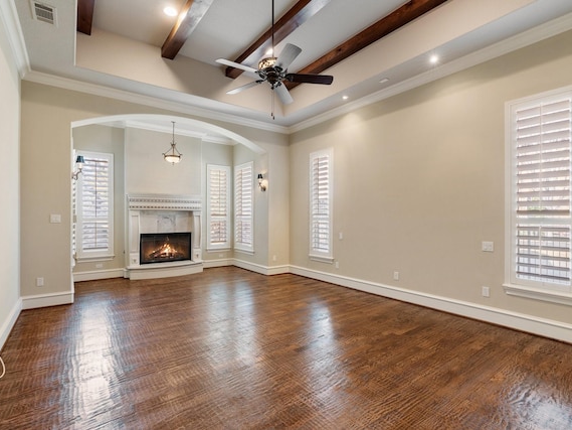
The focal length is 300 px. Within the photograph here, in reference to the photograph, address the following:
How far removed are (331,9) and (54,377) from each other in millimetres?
4861

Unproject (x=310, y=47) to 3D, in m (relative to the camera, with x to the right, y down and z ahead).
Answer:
(0.36, -2.58, 4.71)

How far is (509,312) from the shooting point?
377 centimetres

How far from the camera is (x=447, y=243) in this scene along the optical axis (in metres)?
4.35

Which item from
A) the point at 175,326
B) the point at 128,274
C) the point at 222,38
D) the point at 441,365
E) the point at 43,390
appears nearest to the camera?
the point at 43,390

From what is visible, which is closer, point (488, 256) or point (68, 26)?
point (68, 26)

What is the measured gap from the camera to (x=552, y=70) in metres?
3.46

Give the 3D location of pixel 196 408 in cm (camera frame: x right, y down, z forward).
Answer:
(-64, 137, 214)

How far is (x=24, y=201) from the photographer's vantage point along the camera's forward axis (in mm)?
4156

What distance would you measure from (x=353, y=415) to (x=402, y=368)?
875mm

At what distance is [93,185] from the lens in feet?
20.6

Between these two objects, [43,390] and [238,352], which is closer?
[43,390]

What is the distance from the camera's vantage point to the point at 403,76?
181 inches

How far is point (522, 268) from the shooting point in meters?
3.68

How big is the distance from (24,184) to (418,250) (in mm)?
5819

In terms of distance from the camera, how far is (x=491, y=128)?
12.8 feet

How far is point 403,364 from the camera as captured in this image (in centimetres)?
283

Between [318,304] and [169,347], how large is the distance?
232 centimetres

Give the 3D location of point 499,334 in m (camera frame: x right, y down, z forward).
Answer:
(2.42, 1.36, 3.56)

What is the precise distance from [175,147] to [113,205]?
1.91 m

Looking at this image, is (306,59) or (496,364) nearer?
(496,364)

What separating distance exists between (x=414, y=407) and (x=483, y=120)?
139 inches

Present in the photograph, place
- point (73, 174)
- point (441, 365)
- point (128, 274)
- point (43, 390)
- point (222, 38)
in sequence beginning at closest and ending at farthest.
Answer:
1. point (43, 390)
2. point (441, 365)
3. point (222, 38)
4. point (73, 174)
5. point (128, 274)
